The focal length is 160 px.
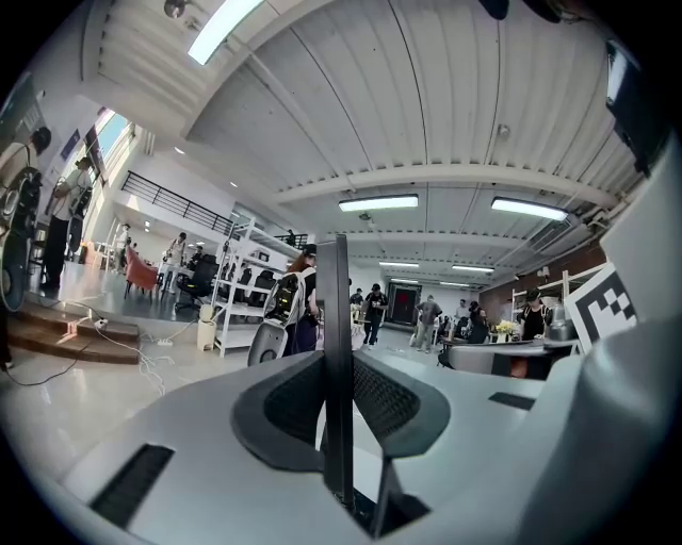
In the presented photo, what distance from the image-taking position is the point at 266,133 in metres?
1.552

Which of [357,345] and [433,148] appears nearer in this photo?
[433,148]

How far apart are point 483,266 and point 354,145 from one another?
5.238m

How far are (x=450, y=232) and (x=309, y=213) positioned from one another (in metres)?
3.237

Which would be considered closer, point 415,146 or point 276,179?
point 415,146

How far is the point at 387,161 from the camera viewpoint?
1.767m

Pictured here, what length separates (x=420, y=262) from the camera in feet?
16.242

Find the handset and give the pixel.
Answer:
[336,299]

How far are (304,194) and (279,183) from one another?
0.579 m

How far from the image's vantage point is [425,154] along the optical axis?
1503 mm

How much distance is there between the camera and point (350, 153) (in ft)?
5.816

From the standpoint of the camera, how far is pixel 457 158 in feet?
4.533

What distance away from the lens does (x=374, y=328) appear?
4.010 metres

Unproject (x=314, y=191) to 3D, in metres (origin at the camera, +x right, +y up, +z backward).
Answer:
(-0.359, 1.368, -2.441)

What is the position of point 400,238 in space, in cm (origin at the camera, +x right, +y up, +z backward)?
(149.8, 84.2, -360.7)

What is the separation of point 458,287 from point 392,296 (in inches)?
98.61

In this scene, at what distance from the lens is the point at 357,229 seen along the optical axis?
402.0 cm

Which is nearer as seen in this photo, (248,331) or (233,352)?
(233,352)
